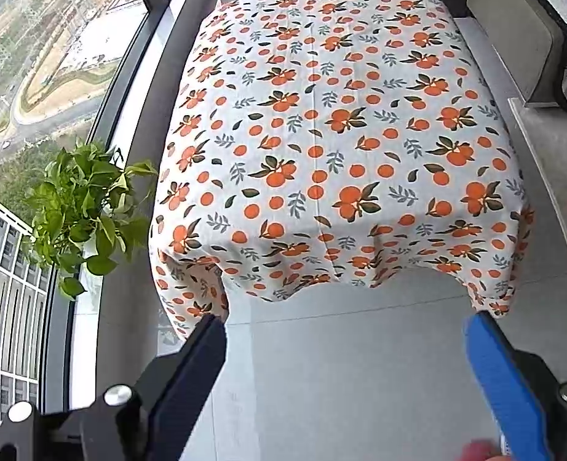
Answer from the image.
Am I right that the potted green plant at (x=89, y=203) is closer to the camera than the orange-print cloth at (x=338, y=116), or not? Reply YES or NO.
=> NO
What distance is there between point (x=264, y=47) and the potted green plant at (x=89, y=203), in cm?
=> 61.6 cm
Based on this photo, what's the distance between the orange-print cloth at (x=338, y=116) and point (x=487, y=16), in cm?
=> 134.2 cm
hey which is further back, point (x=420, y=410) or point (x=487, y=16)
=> point (x=487, y=16)
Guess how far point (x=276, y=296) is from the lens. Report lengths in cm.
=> 64.8 cm
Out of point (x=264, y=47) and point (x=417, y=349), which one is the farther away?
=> point (x=417, y=349)
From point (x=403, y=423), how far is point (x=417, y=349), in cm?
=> 21.2 cm
